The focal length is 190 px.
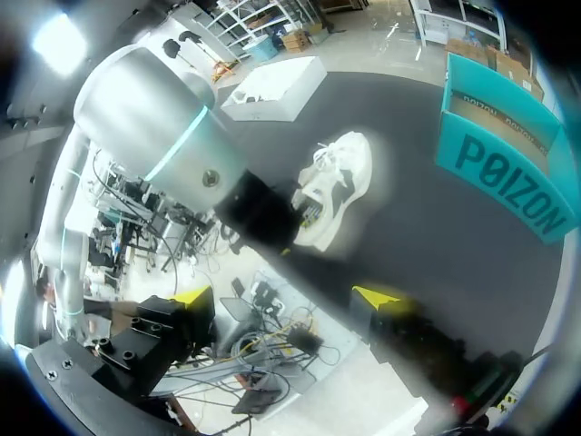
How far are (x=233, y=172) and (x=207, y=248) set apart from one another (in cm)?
179.6

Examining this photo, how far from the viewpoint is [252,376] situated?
0.880 m

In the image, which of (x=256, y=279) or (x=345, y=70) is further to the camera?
(x=345, y=70)

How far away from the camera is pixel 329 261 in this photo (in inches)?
15.08

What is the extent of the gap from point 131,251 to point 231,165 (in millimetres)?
3021

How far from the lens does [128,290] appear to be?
308.8cm

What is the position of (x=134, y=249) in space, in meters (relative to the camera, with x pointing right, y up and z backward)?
(-2.249, -0.437, -2.214)

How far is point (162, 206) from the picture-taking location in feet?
6.930

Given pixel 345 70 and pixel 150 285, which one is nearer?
pixel 345 70

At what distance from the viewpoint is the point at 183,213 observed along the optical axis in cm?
204.2

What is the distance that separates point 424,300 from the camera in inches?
10.19

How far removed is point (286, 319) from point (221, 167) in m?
1.084

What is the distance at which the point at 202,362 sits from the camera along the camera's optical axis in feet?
3.676

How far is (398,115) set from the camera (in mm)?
387

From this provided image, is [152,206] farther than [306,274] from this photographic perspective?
Yes

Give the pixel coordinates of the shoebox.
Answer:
[508, 163]

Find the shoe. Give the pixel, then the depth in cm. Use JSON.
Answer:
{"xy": [336, 191], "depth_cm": 35.3}

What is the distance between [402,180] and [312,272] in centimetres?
27.9

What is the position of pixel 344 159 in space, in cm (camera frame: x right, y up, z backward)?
(11.4, 11.6, -34.1)
